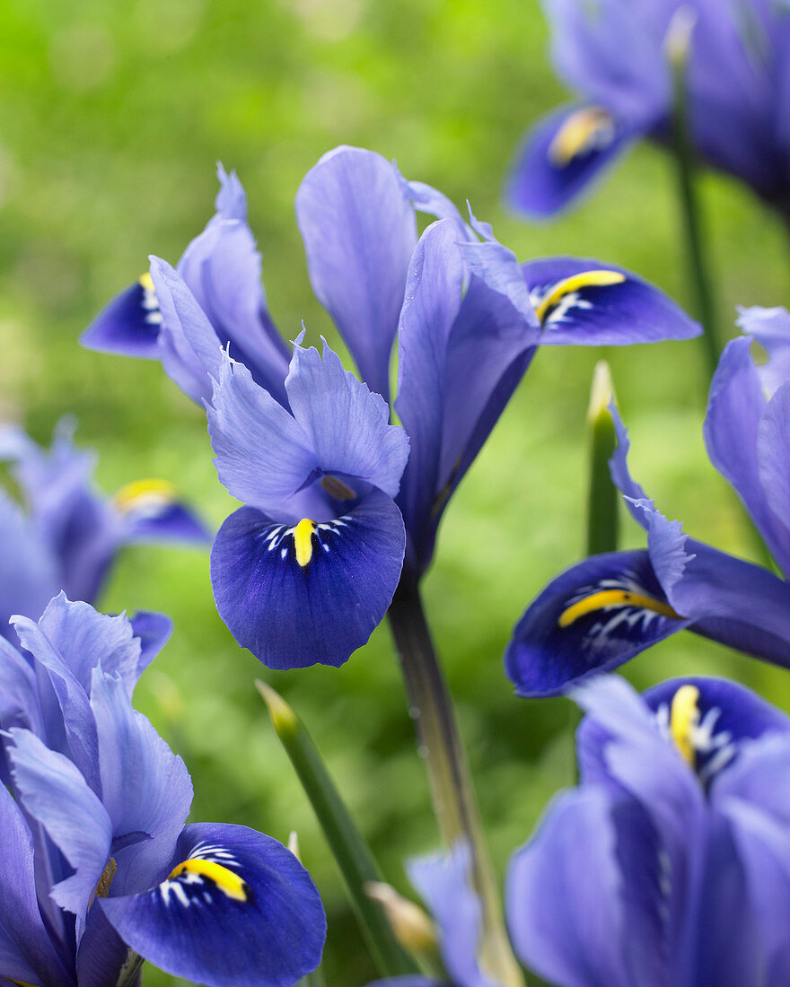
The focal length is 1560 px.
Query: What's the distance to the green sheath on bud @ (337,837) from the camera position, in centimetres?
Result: It's 23.6 centimetres away.
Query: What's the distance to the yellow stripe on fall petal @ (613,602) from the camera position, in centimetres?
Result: It's 23.2 centimetres away.
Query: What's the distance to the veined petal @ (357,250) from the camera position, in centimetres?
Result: It's 24.7 centimetres away.
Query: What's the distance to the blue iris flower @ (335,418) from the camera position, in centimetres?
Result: It's 21.8 centimetres away.
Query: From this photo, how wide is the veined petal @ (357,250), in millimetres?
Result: About 17 millimetres.
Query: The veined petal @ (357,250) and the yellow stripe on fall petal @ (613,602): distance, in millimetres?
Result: About 69 millimetres.
